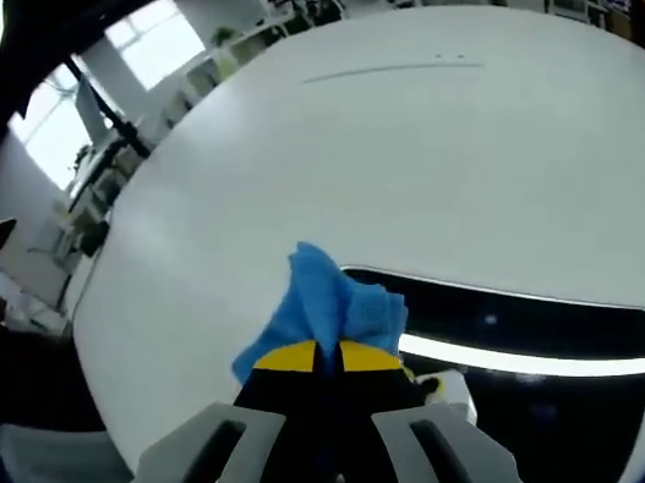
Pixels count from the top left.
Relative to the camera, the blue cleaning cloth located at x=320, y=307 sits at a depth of 11.6cm.
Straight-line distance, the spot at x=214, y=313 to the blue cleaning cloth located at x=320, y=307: 10.7cm.
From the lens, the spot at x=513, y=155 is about 15.3cm away.
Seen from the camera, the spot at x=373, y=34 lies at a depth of 44.6cm.
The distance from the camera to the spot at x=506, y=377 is 8.7cm.
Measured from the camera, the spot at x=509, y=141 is 16.0cm away.
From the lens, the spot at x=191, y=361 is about 16.4cm away.
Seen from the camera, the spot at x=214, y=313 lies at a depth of 18.1cm.
